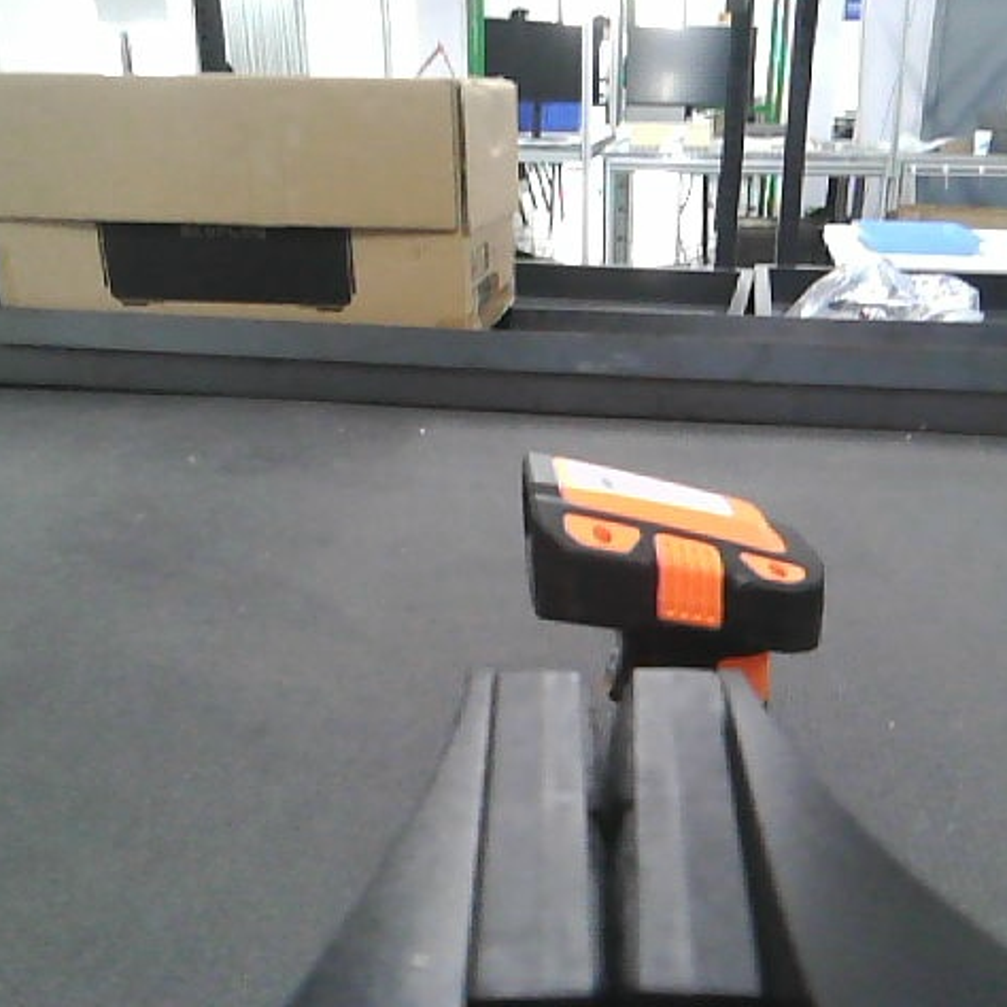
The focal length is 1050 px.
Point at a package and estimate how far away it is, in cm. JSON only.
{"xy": [272, 198], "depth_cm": 98.4}
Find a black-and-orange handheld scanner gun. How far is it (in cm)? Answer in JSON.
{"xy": [702, 583], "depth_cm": 31.3}
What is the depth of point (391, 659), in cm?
58.1
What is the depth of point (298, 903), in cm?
41.2
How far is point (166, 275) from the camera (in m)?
1.024
